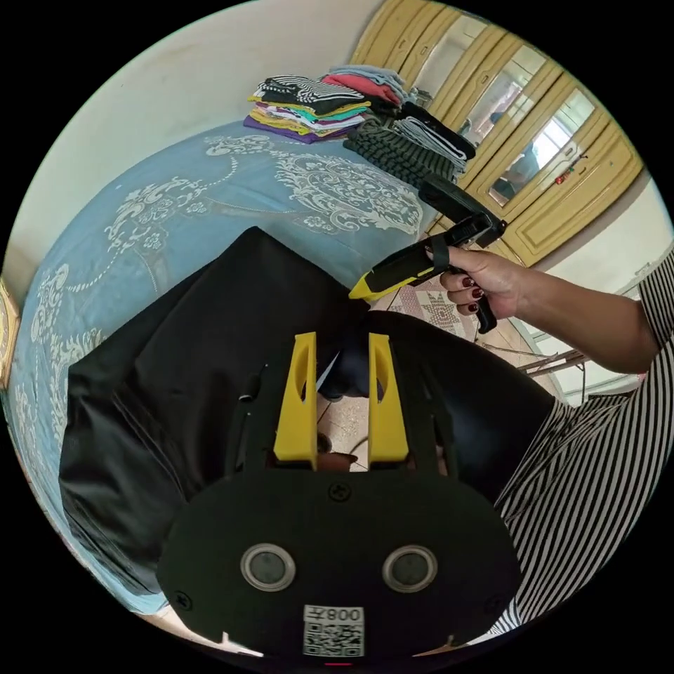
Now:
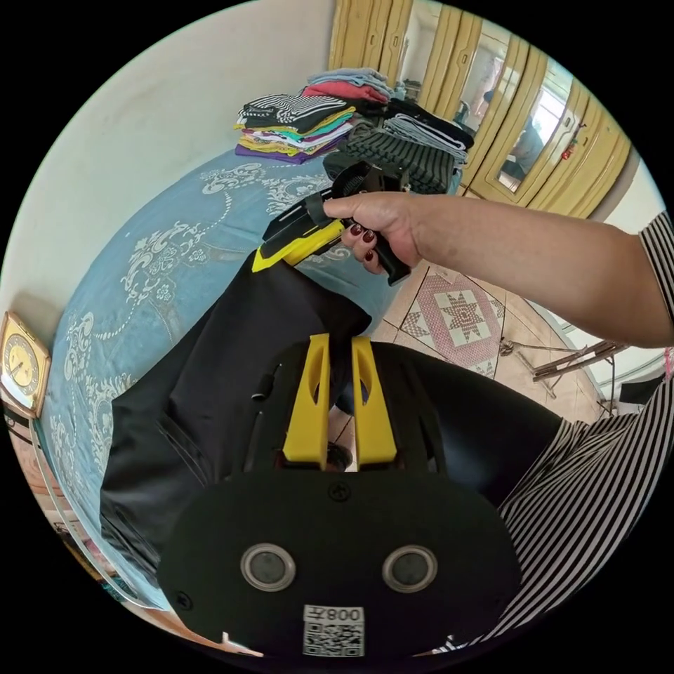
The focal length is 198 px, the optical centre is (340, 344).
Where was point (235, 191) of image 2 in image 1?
[242, 156]
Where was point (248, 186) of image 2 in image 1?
[255, 154]
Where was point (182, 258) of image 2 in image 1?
[178, 209]
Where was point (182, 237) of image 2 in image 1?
[181, 191]
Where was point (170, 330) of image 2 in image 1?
[156, 280]
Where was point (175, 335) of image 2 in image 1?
[160, 285]
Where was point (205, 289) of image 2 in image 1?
[202, 240]
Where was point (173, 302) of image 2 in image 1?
[162, 251]
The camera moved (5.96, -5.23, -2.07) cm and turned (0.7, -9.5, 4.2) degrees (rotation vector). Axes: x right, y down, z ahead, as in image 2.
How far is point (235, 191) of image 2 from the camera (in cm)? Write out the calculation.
In image 1: (242, 156)
Lens distortion: too large to triangulate
Estimated depth ≈ 43.2 cm
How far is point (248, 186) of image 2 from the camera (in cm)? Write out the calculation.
In image 1: (255, 154)
Lens distortion: too large to triangulate
Estimated depth ≈ 44.1 cm
